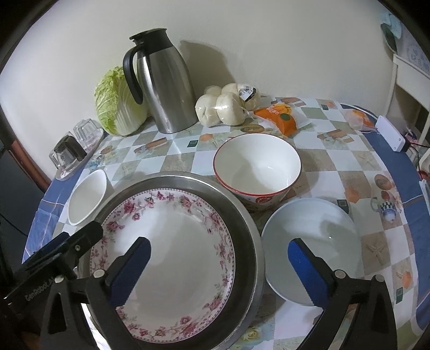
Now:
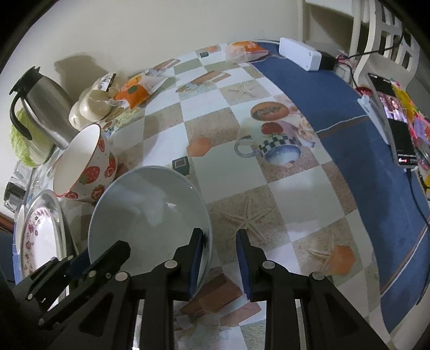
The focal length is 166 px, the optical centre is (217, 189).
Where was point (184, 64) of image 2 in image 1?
[310, 109]
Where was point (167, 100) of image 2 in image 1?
[312, 142]
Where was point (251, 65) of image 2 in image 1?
[363, 135]
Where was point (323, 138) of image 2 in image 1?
[404, 208]
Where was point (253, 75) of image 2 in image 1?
[367, 147]
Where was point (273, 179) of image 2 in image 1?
[386, 228]
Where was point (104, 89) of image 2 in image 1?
[243, 98]
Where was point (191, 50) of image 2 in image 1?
[310, 95]
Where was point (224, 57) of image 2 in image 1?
[343, 119]
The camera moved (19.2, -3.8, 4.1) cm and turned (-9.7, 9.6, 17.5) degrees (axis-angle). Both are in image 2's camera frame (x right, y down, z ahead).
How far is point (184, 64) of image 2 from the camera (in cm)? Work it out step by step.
In image 1: (310, 109)
Lens distortion: too large to triangulate
Estimated depth ≈ 30.8 cm
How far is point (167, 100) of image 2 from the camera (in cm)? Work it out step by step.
In image 1: (312, 142)
Lens distortion: too large to triangulate
Estimated depth ≈ 24.9 cm
